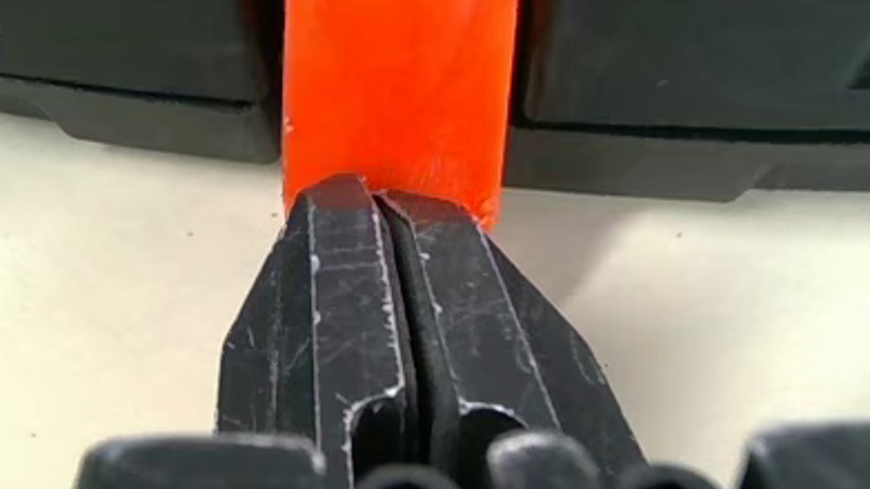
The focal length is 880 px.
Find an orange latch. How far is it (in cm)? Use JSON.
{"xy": [399, 67], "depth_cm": 10.6}
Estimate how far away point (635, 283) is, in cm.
13.9
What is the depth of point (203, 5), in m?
0.12
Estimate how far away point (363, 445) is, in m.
0.06
